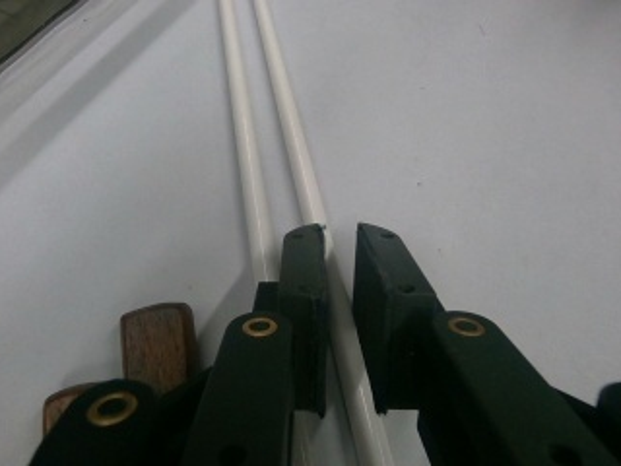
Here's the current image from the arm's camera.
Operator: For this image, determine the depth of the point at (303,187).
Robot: 12.3 centimeters.
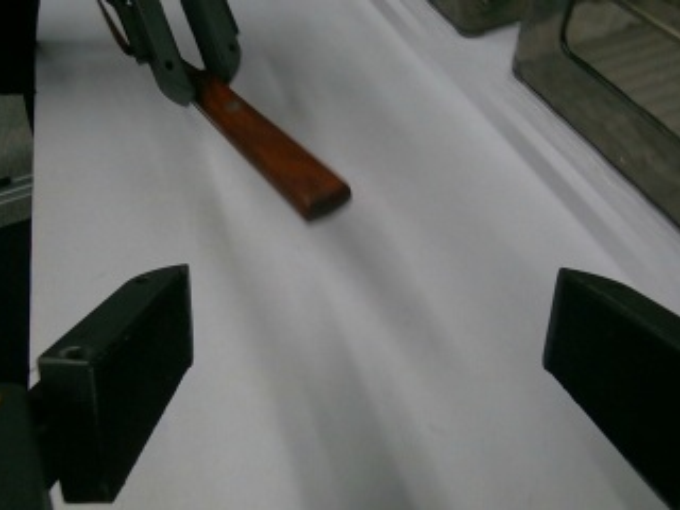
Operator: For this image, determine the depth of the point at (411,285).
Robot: 18.5 centimeters.
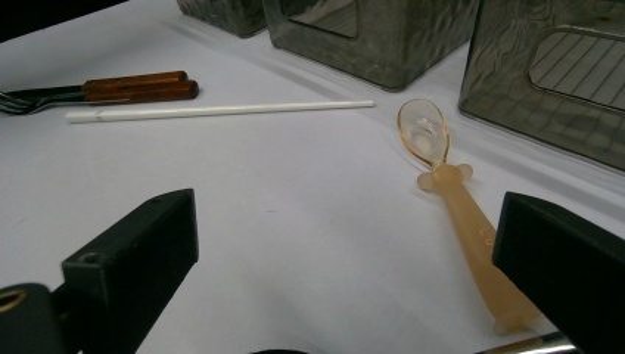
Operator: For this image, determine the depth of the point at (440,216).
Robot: 15.4 centimeters.
